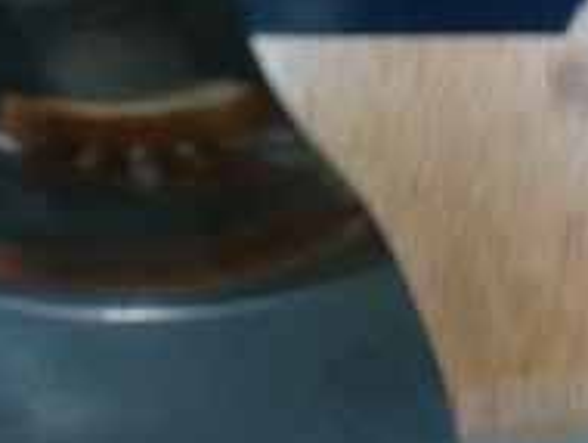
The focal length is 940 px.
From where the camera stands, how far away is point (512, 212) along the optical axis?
21.1 centimetres

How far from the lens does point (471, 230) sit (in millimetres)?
213

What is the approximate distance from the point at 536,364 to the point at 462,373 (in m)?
0.02

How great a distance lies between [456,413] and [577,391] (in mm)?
27

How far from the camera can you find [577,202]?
209 millimetres

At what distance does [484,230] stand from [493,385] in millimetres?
35

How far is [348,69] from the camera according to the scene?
0.710ft

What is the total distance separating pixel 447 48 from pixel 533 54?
1.9 cm

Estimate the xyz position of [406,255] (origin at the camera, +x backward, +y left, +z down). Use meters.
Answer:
(-0.215, -0.026, 0.008)

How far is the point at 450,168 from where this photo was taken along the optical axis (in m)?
0.21

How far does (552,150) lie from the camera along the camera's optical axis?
21.0 centimetres

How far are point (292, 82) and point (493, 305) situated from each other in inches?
2.70

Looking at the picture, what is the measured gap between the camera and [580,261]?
8.24 inches

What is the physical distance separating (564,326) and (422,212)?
40mm

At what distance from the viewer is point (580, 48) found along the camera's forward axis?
20.9 centimetres

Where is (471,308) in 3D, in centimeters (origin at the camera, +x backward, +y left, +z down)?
(-21.3, -4.0, 2.0)

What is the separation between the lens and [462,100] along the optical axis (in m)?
0.21

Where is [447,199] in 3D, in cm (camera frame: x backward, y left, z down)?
(-21.3, -3.5, -0.5)
